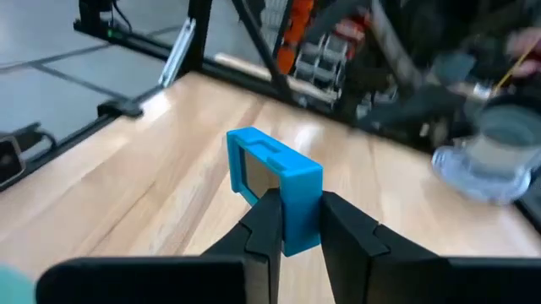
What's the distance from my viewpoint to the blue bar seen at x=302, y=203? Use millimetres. Estimated at 95 millimetres.
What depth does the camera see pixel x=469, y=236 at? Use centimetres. It's 41.0 centimetres away.
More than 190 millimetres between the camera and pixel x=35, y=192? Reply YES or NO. YES
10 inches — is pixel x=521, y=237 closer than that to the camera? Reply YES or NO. NO
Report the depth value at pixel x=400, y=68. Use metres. 0.211 metres, roughly.
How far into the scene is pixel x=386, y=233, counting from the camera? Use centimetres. Estimated at 6.8 centimetres.
